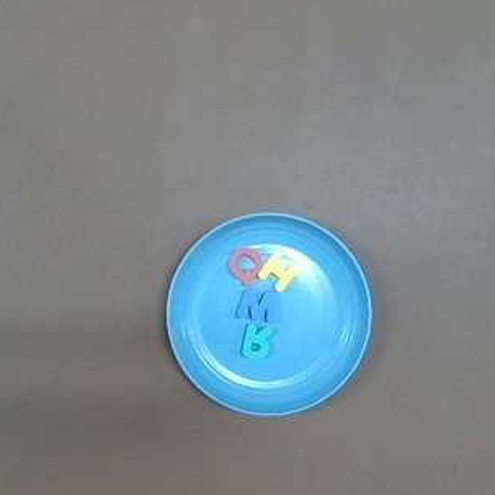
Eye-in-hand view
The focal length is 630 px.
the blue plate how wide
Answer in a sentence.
The breadth of the blue plate is about 19.8 centimetres.
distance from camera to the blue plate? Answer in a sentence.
The blue plate lies at roughly 62.8 centimetres from the camera.
